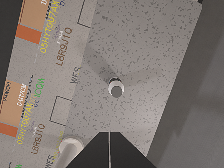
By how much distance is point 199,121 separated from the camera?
2.401ft

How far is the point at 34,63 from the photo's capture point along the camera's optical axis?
0.48 metres

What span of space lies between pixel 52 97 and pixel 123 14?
38.1 centimetres

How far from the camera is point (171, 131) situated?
94.4 cm

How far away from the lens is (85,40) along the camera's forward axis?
46.9 cm

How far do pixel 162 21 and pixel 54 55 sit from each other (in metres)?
0.39

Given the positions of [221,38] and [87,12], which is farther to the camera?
[221,38]

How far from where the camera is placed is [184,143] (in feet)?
2.57

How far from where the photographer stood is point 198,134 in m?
0.71

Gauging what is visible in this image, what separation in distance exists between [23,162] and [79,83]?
0.40 m

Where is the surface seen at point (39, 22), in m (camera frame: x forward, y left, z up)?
(0.458, 0.244, 0.206)

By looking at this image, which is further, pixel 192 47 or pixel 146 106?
pixel 192 47

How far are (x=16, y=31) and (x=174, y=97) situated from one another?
1.04m

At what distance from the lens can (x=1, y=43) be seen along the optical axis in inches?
46.12

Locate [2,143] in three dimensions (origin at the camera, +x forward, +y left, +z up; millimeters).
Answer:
(534, 426, -233)

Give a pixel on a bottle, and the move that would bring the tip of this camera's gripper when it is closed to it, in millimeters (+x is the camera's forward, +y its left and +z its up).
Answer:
(116, 88), offset (257, -13, 26)

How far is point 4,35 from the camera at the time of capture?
116.0 centimetres

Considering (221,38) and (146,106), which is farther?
(221,38)
